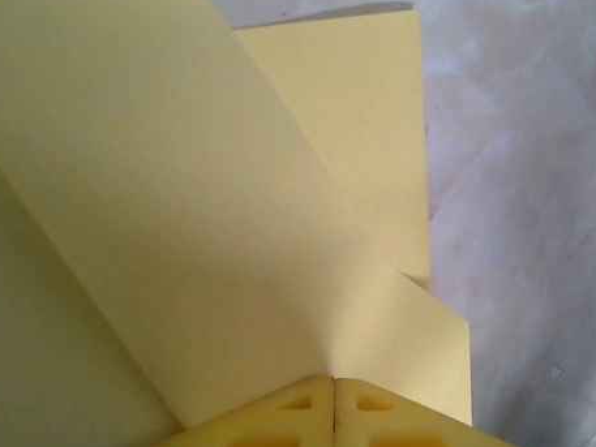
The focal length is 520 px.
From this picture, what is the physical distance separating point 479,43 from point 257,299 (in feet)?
0.228

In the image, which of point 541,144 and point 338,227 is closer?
point 338,227

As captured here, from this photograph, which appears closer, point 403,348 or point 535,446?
point 403,348

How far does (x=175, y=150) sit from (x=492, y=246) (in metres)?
0.087

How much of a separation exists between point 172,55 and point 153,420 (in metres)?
0.049

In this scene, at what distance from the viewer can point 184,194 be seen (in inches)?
2.64

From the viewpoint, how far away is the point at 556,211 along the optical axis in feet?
0.471

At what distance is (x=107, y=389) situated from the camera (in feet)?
0.219

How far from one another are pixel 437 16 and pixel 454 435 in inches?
2.81

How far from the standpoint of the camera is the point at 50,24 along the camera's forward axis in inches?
2.11

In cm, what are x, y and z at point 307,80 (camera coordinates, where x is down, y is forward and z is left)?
(-2.1, 7.7, -0.1)

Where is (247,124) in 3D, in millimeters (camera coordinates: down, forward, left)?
(-14, 71, 7)

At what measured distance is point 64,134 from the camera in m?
0.057

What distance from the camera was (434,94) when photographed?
0.097 metres

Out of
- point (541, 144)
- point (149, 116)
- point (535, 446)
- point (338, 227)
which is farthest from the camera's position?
point (535, 446)

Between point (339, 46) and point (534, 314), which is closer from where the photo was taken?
point (339, 46)

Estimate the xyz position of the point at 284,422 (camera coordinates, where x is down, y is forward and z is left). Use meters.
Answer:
(0.029, 0.075, 0.002)

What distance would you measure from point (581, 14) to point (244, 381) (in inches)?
4.89

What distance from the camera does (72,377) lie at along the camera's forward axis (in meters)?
0.064

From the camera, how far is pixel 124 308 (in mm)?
65

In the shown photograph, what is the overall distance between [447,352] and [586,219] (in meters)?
0.078

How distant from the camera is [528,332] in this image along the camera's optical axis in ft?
0.489

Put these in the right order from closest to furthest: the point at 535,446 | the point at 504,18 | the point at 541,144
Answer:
1. the point at 504,18
2. the point at 541,144
3. the point at 535,446
